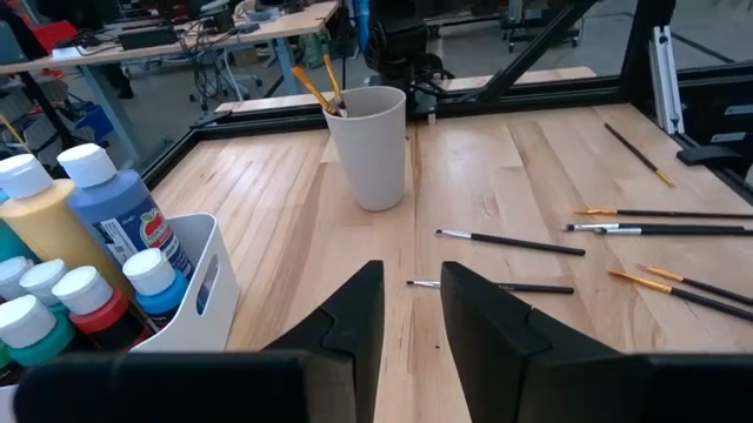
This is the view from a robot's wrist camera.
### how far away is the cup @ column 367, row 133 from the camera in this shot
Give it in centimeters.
36.2 cm

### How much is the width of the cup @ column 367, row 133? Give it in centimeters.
7.0 cm

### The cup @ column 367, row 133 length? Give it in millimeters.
132 mm

